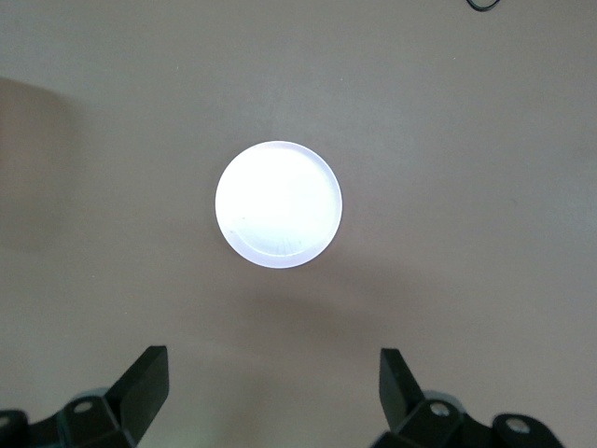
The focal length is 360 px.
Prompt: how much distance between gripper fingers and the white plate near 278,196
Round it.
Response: Approx. 15 inches

